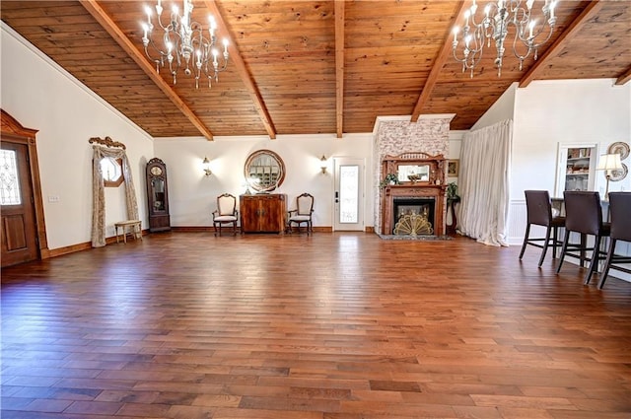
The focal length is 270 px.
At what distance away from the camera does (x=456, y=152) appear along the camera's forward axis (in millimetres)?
7242

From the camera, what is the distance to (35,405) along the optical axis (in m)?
1.54

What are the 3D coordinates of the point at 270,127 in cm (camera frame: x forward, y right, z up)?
(689, -115, 211)

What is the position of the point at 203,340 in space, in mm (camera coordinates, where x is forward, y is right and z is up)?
(2166, -905, -1061)

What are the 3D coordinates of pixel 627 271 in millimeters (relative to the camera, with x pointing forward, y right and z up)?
(2939, 3426, -682)

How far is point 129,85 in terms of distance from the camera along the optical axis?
5.55 metres

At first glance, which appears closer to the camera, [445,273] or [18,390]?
[18,390]

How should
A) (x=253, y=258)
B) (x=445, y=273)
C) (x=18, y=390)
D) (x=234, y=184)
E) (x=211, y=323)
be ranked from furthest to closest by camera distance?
(x=234, y=184) → (x=253, y=258) → (x=445, y=273) → (x=211, y=323) → (x=18, y=390)

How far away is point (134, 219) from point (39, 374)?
564cm

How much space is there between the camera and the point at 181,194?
25.8 feet

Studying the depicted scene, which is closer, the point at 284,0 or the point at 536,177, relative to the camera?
the point at 284,0

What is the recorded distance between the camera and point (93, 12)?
12.5 feet

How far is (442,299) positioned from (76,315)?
3.70m

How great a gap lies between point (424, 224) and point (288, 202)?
3.66 meters

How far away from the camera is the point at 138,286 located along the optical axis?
11.0 feet

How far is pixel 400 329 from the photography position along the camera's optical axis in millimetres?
2293

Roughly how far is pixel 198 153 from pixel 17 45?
3.84 meters

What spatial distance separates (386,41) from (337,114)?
2005mm

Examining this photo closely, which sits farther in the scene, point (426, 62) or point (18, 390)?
point (426, 62)

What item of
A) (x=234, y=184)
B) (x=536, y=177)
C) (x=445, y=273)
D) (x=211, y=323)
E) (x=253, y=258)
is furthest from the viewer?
(x=234, y=184)

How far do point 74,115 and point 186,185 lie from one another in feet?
9.63

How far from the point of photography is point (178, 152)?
7.76 meters

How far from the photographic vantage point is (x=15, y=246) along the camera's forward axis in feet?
14.2
